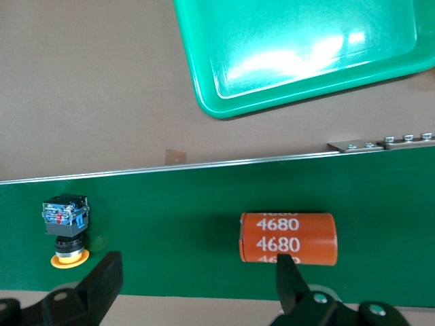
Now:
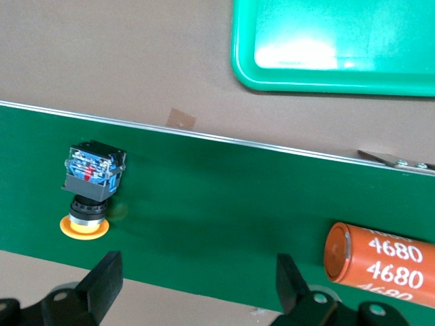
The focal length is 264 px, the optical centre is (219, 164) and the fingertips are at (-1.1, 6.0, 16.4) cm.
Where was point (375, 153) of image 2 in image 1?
[340, 143]
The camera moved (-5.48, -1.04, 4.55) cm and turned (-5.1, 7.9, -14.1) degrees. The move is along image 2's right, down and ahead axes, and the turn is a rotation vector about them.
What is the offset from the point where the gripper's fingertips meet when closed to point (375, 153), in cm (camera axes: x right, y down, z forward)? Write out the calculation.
Match in image 1: (340, 143)
Lens distortion: small
With the camera's turn undone = (340, 143) rotated by (5.1, -7.9, 14.1) degrees = (303, 146)
Shift in x = 303 - 375 = -72 px
Pixels from centre = 303 - 219 = 84 px
Depth = (focal length · move right - pixels from centre · move ahead) / shift = (264 · (-5.48) - 84 · 4.55) / (-72) = (-1446.72 - 382.2) / (-72) = -1828.92 / (-72) = 25.4 cm
Right of the camera ≈ 15.2 cm
Down from the camera ≈ -1.0 cm
Offset = (right, down, depth) - fingertips = (15.2, -1.0, 25.4) - (-1.1, 6.0, 16.4) = (16.3, -7.0, 9.0) cm
Would the fingertips close on that exact spot? no
